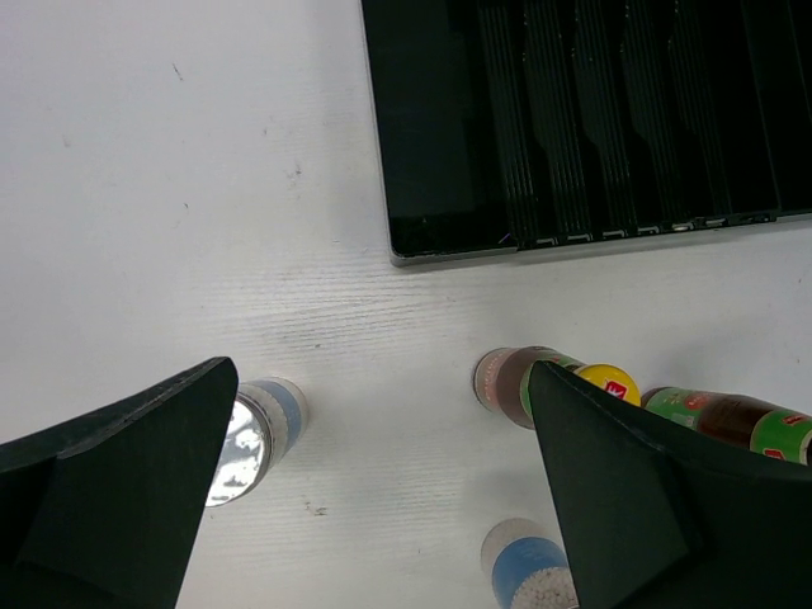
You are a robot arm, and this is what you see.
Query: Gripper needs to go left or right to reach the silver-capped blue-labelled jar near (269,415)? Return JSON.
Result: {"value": "left"}
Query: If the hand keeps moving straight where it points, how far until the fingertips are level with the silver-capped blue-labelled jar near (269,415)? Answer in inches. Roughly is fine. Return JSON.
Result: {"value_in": 2}
